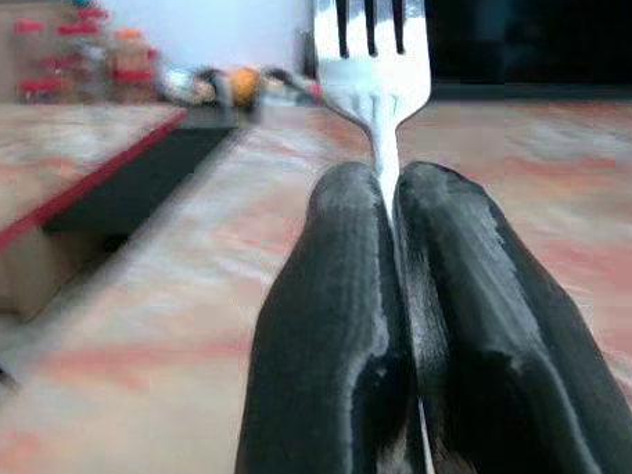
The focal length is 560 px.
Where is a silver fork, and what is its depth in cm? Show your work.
Pixel: (380, 88)
Edges: (318, 67), (428, 58)
Size in the image = sqrt((428 - 318)**2 + (67 - 58)**2) = 110 px
Actual size ~ 2.4 cm
Depth = focal length * actual size / size in the image = 560 * 2.4 / 110 = 12.2 cm
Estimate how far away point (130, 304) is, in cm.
38.1
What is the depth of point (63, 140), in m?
0.891
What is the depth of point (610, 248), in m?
0.457
